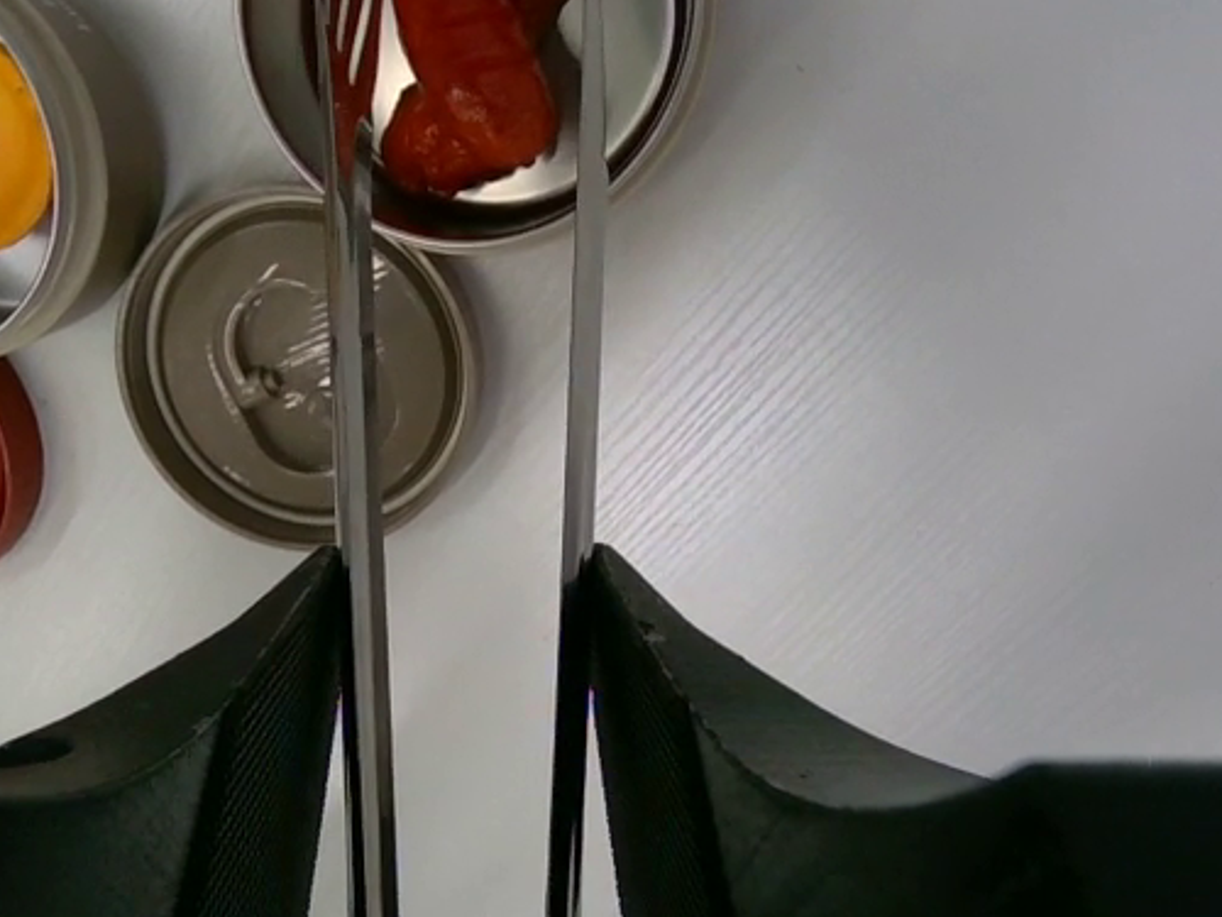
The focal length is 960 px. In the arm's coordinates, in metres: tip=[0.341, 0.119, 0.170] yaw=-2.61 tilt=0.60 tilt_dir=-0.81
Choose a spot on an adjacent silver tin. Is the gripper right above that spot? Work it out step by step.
Adjacent silver tin: pixel (223, 326)
Going straight down, the gripper lands at: (546, 357)
Error right in the image ≈ -0.102 m
Error up in the image ≈ 0.006 m
Image right, in the arm's axes = (cos(yaw), sin(yaw)) = (cos(-2.61), sin(-2.61)) = (-0.862, -0.507)
Image up, in the arm's axes = (-sin(yaw), cos(yaw)) = (0.507, -0.862)
Move = error right × image right + error up × image up = -0.102 × (-0.862, -0.507) + 0.006 × (0.507, -0.862) = (0.091, 0.047) m
Target = tip + move = (0.341, 0.119) + (0.091, 0.047) = (0.432, 0.166) m
Length of the move = √(0.091² + 0.047²) = 0.102 m
Lined up (within 0.02 m)? 0.102 ≥ 0.02, so no
